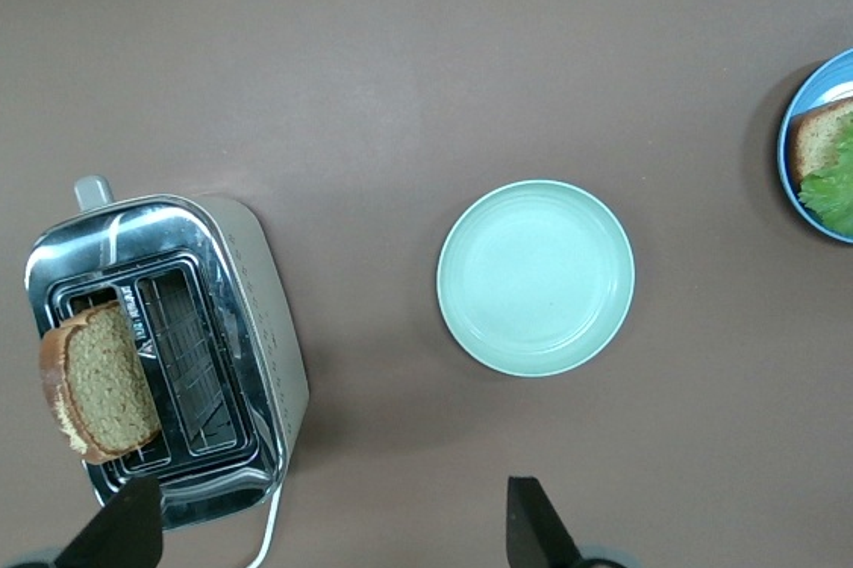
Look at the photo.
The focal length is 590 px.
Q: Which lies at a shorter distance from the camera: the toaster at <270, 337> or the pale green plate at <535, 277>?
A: Between the toaster at <270, 337> and the pale green plate at <535, 277>, the one more in the foreground is the toaster.
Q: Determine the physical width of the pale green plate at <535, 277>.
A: From the image, the width of the pale green plate at <535, 277> is estimated at 199 mm.
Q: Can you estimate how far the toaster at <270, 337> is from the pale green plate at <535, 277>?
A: Going straight from the pale green plate at <535, 277> to the toaster at <270, 337> covers 283 mm.
